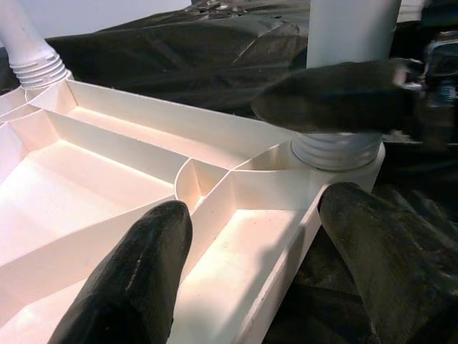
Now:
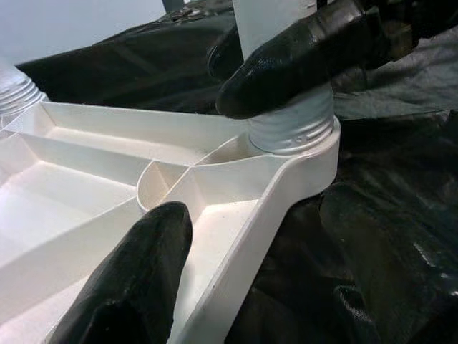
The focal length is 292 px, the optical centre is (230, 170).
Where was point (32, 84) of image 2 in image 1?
[60, 60]
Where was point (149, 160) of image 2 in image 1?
[186, 158]
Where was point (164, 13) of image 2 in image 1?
[191, 4]
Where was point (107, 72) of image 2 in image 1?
[135, 59]
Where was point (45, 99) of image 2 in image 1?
[70, 77]
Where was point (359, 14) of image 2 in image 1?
moved
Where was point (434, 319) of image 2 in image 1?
on the gripper
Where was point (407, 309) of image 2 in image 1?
on the gripper
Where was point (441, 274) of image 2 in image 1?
on the gripper
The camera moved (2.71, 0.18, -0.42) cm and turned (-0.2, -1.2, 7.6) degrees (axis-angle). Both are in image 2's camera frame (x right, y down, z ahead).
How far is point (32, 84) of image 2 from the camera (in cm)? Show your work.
Same point in image 1: (60, 60)
Lens distortion: small
Corrected for the turn = (60, 60) rotated by (0.2, 1.2, -7.6) degrees = (55, 83)
Shift in x = 55 - 32 = 23 px
Pixels from centre = 55 - 230 = -175 px
Depth = (focal length * move right - pixels from centre * move ahead) / shift = (292 * 2.71 - (-175) * (-0.42)) / 23 = (791.32 - 73.5) / 23 = 717.82 / 23 = 31.2 cm
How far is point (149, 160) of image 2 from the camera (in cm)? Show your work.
Same point in image 1: (186, 158)
Lens distortion: small
Corrected for the turn = (186, 158) rotated by (0.2, 1.2, -7.6) degrees = (191, 163)
Shift in x = 191 - 149 = 42 px
Pixels from centre = 191 - 230 = -39 px
Depth = (focal length * move right - pixels from centre * move ahead) / shift = (292 * 2.71 - (-39) * (-0.42)) / 42 = (791.32 - 16.38) / 42 = 774.94 / 42 = 18.5 cm
